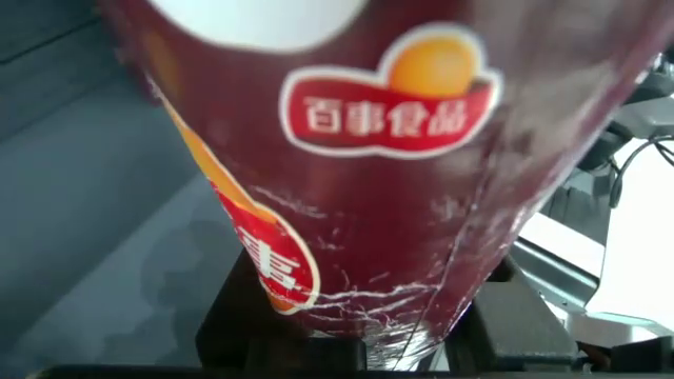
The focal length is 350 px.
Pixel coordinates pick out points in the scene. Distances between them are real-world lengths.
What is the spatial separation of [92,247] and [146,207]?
4.7 centimetres

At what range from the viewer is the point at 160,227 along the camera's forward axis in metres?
0.269

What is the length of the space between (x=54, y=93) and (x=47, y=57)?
0.105 feet

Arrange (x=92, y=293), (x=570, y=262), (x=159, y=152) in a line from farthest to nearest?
(x=570, y=262) > (x=159, y=152) > (x=92, y=293)

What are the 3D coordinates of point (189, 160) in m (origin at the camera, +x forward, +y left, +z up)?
(0.310, 0.134, 0.029)

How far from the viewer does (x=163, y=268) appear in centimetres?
25.1

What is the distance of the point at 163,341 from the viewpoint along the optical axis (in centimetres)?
22.3

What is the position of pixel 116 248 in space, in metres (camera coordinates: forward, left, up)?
(0.254, 0.164, -0.042)

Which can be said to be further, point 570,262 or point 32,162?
point 570,262

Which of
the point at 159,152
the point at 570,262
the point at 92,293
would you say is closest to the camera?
the point at 92,293

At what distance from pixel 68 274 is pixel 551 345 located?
0.289m

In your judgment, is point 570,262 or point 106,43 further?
point 570,262

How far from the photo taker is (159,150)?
312 mm

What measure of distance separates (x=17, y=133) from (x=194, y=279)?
217mm

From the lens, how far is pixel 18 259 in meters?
0.240

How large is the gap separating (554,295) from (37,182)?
543 millimetres

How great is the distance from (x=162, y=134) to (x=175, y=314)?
0.569 feet

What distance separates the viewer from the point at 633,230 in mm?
463

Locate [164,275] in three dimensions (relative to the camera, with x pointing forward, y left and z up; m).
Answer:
(0.248, 0.125, -0.060)

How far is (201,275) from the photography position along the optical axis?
25.2 centimetres

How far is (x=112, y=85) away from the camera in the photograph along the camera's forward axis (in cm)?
34.9

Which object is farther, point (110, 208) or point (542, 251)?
point (542, 251)

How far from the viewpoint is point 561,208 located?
46.5 cm
